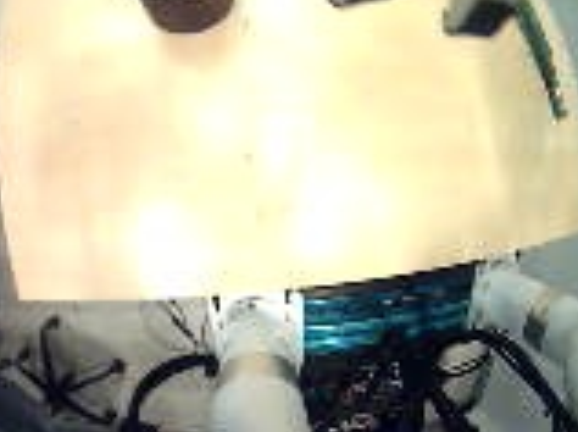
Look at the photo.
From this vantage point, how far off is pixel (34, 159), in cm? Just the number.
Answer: 27.5
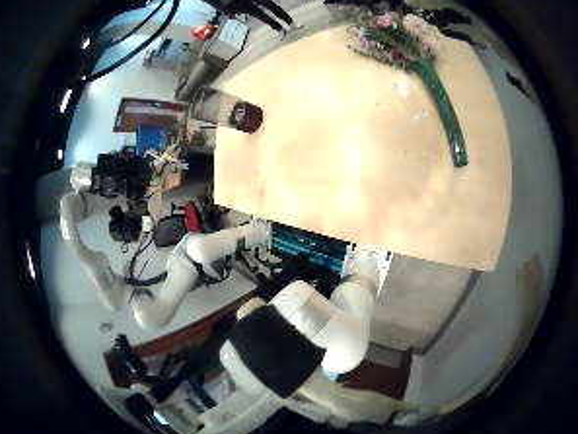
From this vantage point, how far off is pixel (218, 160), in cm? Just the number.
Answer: 73.7
